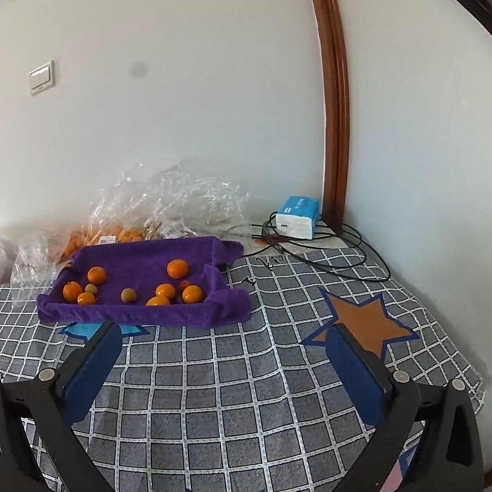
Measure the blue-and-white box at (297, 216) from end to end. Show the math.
True span ~ 9.6 cm
Endpoints: (277, 213), (317, 220)
Apparent span = sqrt((317 - 277)**2 + (220 - 213)**2) = 41 px
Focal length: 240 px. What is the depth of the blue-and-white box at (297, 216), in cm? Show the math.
Depth = focal length * true span / apparent span = 240 * 9.6 / 41 = 56.2 cm
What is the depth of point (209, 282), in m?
0.417
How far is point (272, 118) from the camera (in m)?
0.556
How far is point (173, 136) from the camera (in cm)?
55.1
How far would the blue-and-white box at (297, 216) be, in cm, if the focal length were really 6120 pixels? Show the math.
Depth = focal length * true span / apparent span = 6120 * 9.6 / 41 = 1433.0 cm
